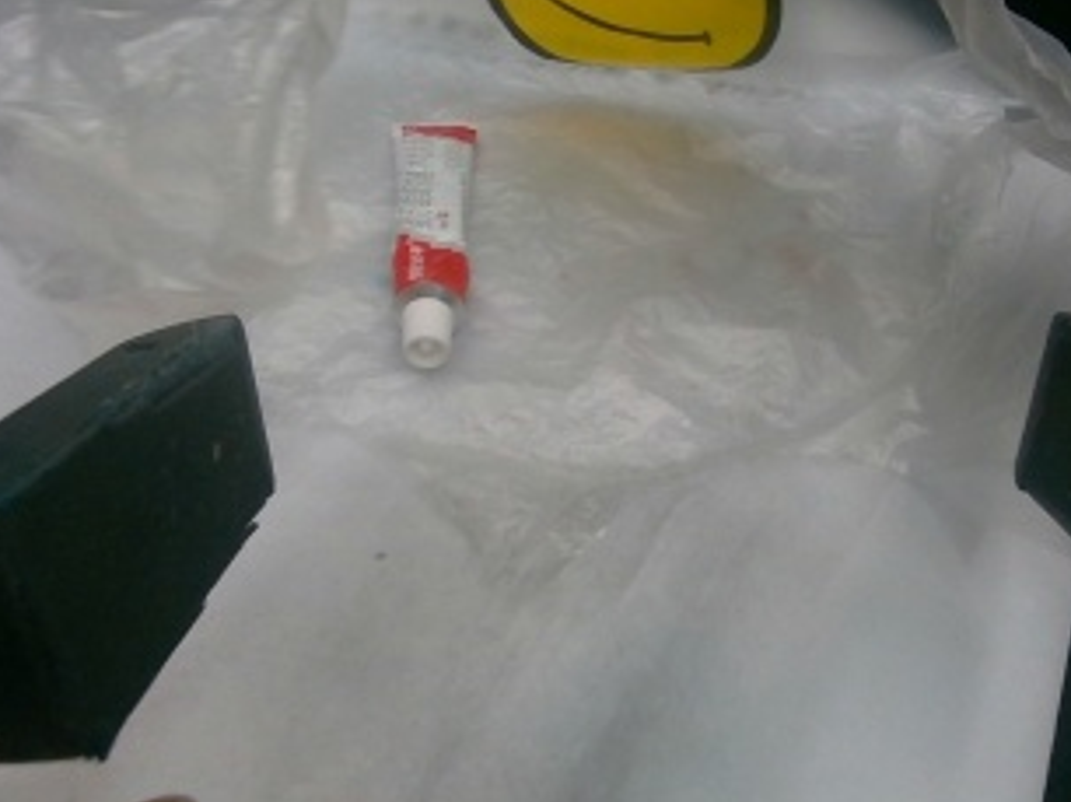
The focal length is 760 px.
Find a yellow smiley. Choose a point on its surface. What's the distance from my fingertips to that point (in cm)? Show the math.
Where the fingertips would meet: at (639, 356), depth ≈ 10.8 cm
Yellow smiley: at (628, 15), depth ≈ 30.3 cm
Forward = object depth - fingertip depth = 30.3 - 10.8 = 19.5 cm
Right of the fingertips ≈ 0.4 cm
Down from the fingertips ≈ -14.5 cm
Straight-line distance = √(forward² + right² + down²) = √(19.5² + 0.4² + (-14.5)²) = 24.3 cm
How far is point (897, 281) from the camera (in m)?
0.289
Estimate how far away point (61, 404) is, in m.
0.066
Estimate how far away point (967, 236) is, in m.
0.315
